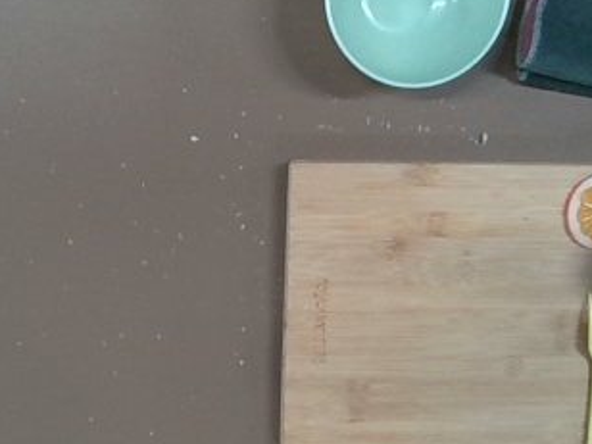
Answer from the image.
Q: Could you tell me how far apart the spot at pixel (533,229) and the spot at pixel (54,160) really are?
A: Approximately 35.8 cm.
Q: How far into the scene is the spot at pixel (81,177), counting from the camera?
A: Close to 54.2 cm.
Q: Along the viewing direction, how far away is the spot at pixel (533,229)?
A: Approximately 57.1 cm.
